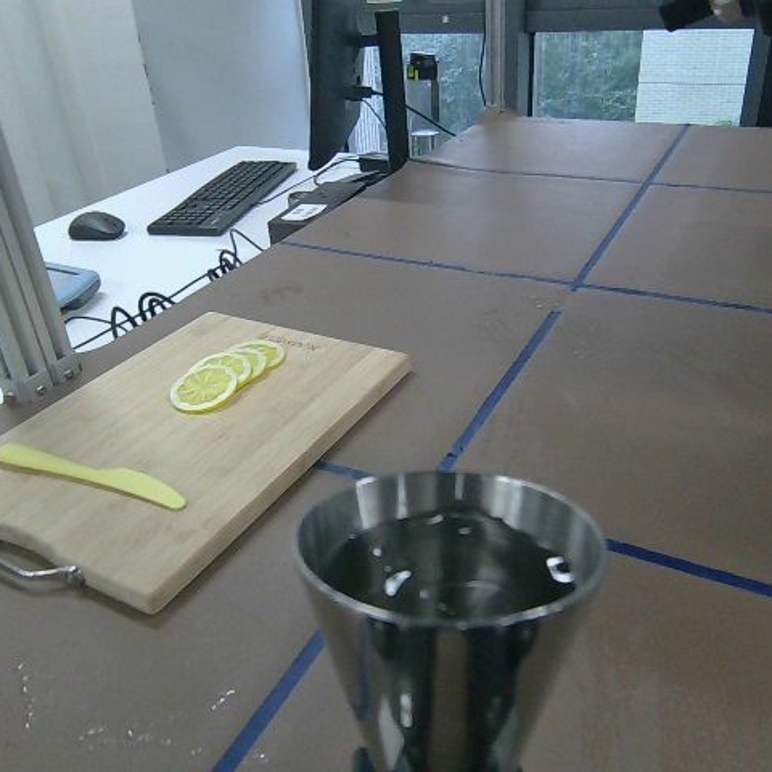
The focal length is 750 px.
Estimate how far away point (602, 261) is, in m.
0.87
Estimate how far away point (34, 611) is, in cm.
45.8
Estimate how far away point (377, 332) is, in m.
0.75
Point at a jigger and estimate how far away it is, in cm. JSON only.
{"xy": [449, 589], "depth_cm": 16.3}
